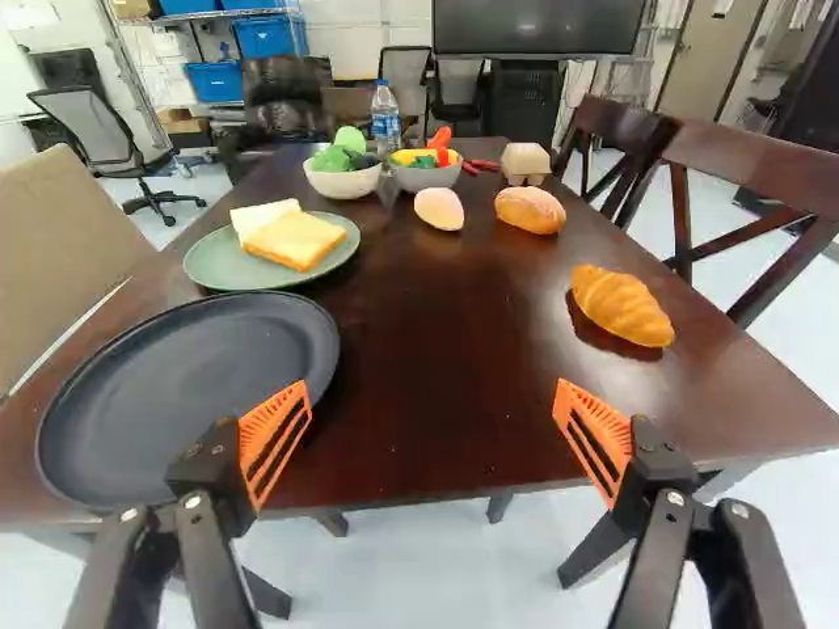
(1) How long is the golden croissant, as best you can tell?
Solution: About 139 mm.
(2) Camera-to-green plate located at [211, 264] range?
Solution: Maybe 436 mm.
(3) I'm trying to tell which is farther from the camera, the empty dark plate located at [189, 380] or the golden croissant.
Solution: The golden croissant is the farther one.
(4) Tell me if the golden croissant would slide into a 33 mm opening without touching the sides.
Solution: nope
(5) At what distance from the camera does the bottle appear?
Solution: Maybe 653 mm.
